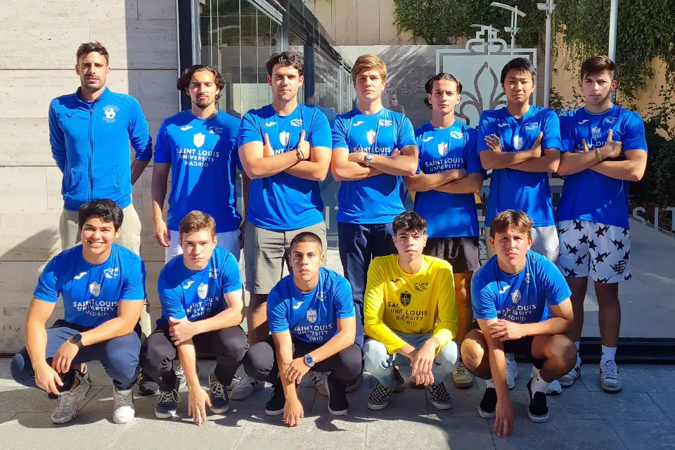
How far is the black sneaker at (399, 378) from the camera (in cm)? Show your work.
Edge pixels: (397, 367), (396, 392)
Real span parallel to the image plane ≈ 13.5 cm
Apparent span = √((397 − 396)² + (392 − 367)²) = 25 px
Focal length ≈ 700 px
Distance from the camera = focal length × real span ÷ apparent span = 700 × 13.5 ÷ 25 = 378.0 cm
